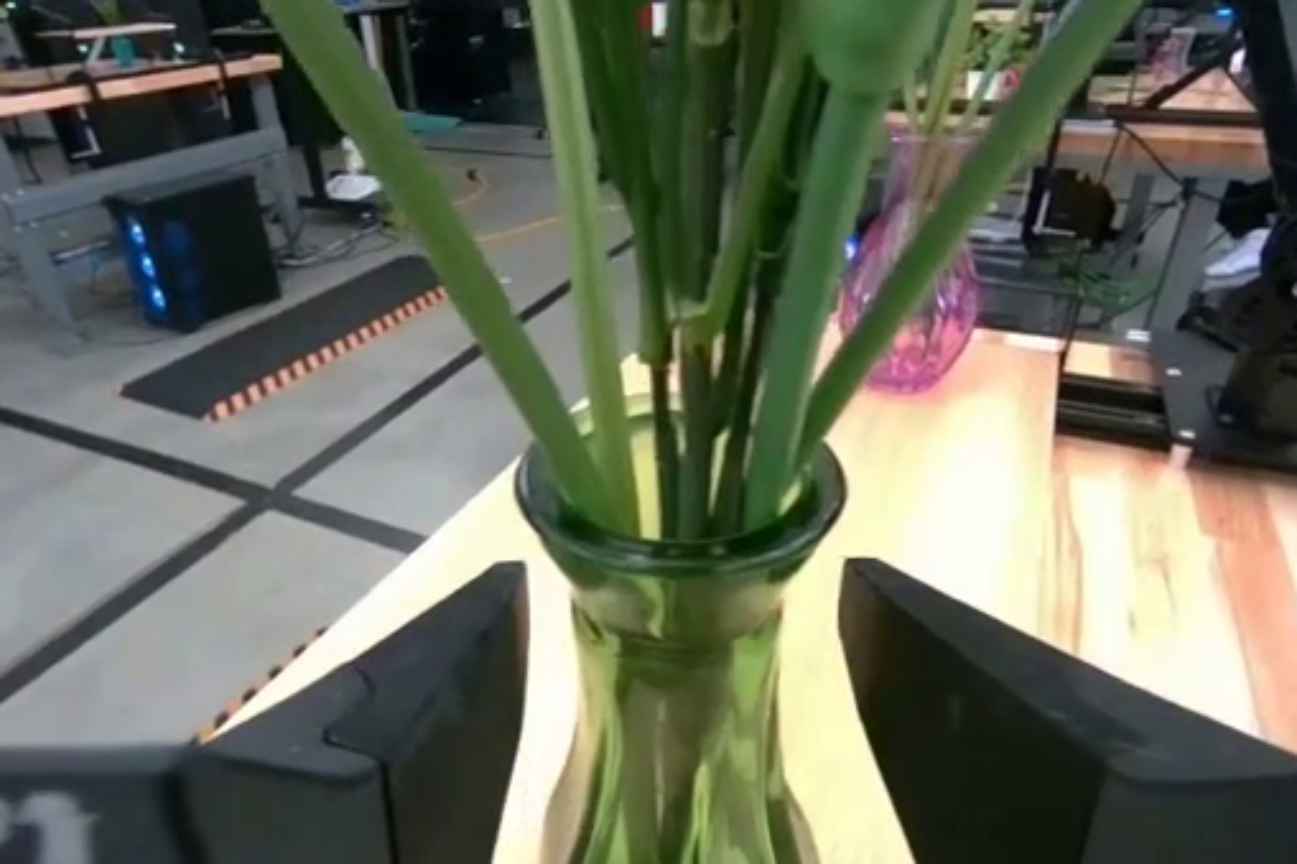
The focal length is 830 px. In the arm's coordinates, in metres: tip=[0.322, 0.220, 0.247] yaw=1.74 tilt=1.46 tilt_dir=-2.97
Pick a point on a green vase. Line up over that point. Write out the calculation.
Green vase: at (676, 824)
Going straight down, the gripper lands: below the picture
Gap right in the picture ≈ -0.004 m
Gap up in the picture ≈ -0.023 m, ignoring height (the point only appears above the landing spot because of the viewpoint)
Picture right, in the arm's axes = (cos(yaw), sin(yaw)) = (cos(1.74), sin(1.74)) = (-0.168, 0.986)
Picture up, in the arm's axes = (-sin(yaw), cos(yaw)) = (-0.986, -0.168)
Move = gap right · picture right + gap up · picture up = -0.004 · (-0.168, 0.986) + (-0.023) · (-0.986, -0.168) = (0.023, 0.000) m
Target = tip + move = (0.322, 0.220) + (0.023, 0.000) = (0.345, 0.220) m
Distance to move = √(0.023² + 0.000²) = 0.023 m
Lined up before moving (within 0.02 m)? 0.023 ≥ 0.02, so no
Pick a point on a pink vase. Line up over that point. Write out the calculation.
Pink vase: at (936, 332)
Going straight down, the gripper lands: below the picture
Gap right in the picture ≈ 0.127 m
Gap up in the picture ≈ 0.257 m
Picture right, in the arm's axes = (cos(yaw), sin(yaw)) = (cos(1.74), sin(1.74)) = (-0.168, 0.986)
Picture up, in the arm's axes = (-sin(yaw), cos(yaw)) = (-0.986, -0.168)
Move = gap right · picture right + gap up · picture up = 0.127 · (-0.168, 0.986) + 0.257 · (-0.986, -0.168) = (-0.275, 0.082) m
Target = tip + move = (0.322, 0.220) + (-0.275, 0.082) = (0.047, 0.302) m
Distance to move = √((-0.275)² + 0.082²) = 0.287 m
Lined up before moving (within 0.02 m)? 0.287 ≥ 0.02, so no
